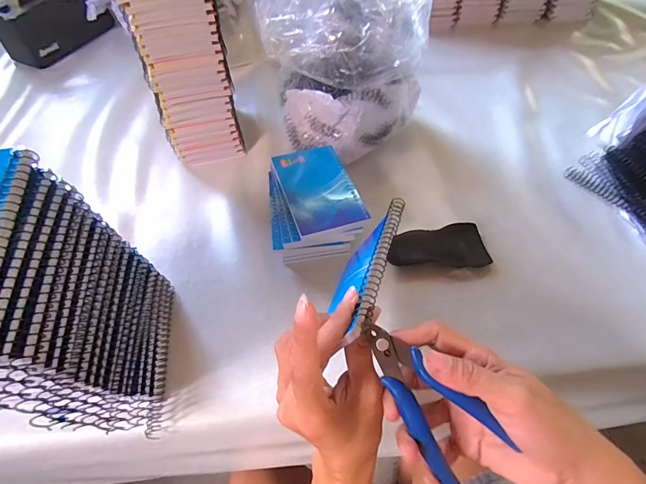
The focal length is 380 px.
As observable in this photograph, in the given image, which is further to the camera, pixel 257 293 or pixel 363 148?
pixel 363 148

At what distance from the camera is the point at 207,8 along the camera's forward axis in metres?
0.403

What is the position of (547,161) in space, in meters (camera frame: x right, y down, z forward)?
(0.330, -0.119, 0.554)

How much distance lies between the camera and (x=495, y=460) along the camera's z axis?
24.9 cm

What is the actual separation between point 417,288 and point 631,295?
0.236m

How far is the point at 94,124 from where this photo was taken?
610 mm

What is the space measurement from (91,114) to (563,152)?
0.749 m

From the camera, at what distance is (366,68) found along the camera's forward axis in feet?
1.280

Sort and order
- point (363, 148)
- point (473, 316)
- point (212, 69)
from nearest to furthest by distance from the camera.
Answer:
point (473, 316), point (212, 69), point (363, 148)

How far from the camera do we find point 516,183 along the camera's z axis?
523mm

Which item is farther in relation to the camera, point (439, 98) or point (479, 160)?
point (439, 98)

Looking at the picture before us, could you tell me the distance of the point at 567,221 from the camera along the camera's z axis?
1.541 ft

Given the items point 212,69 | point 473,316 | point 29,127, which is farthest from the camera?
point 29,127

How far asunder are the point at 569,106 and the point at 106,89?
0.789 m

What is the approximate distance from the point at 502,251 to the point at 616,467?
0.847 feet

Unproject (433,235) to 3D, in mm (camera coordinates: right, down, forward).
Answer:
(133, -8, 455)

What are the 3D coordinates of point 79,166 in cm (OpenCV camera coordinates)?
(-36.2, -11.3, 55.9)

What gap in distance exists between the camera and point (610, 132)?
532 millimetres

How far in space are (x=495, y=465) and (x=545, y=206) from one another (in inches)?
14.18

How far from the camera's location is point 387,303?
0.420 meters

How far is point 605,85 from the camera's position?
0.649 meters

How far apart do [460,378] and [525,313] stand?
0.233 m

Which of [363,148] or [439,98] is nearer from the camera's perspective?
[363,148]
